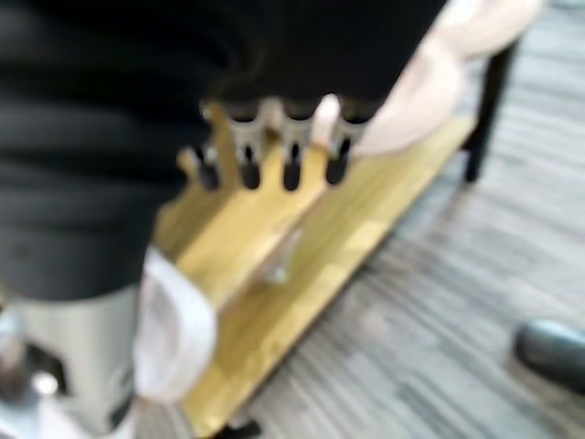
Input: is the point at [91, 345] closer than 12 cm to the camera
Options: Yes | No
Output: Yes
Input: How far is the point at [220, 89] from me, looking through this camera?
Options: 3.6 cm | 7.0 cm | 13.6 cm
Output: 7.0 cm
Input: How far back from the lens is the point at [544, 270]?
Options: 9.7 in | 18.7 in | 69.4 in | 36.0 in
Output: 18.7 in
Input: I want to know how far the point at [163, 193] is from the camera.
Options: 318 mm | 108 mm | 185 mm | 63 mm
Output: 63 mm
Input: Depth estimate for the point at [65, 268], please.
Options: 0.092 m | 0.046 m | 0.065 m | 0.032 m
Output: 0.065 m
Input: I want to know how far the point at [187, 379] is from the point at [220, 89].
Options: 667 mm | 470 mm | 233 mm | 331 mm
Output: 233 mm
